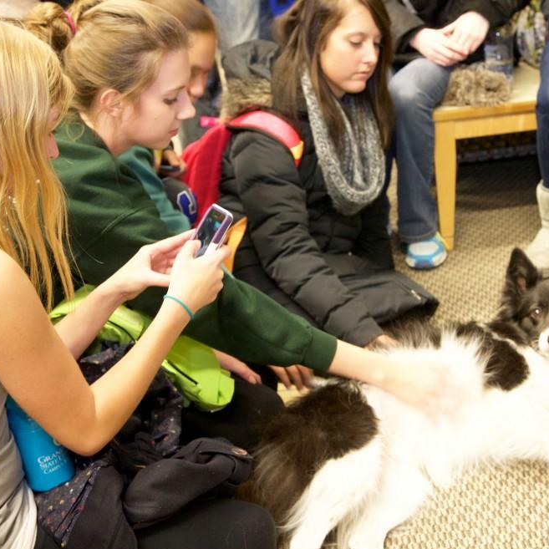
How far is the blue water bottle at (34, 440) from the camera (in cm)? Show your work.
Edges: (9, 396), (40, 493)
True size ≈ 18.1 cm
Size in the image = sqrt((40 - 9)^2 + (493 - 396)^2) = 102 px
Focal length ≈ 660 px
Distance = focal length * true size / size in the image = 660 * 18.1 / 102 = 117.1 cm
